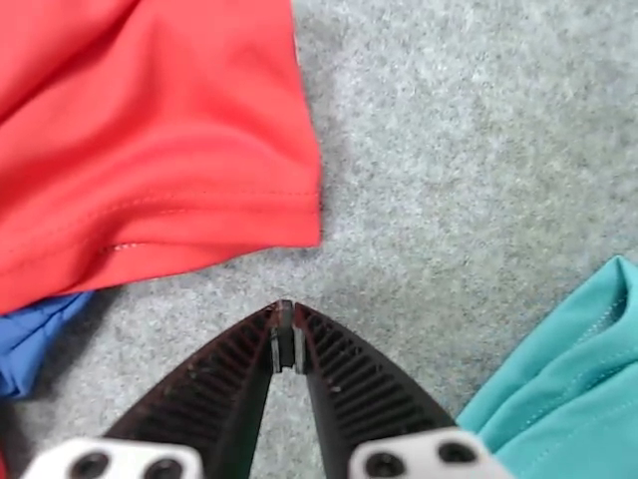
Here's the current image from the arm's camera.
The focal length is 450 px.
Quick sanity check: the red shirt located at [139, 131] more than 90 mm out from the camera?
yes
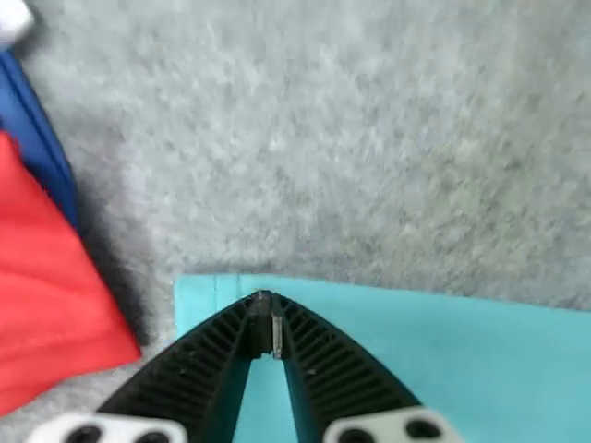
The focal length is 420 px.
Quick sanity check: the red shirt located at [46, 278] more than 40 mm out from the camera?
yes
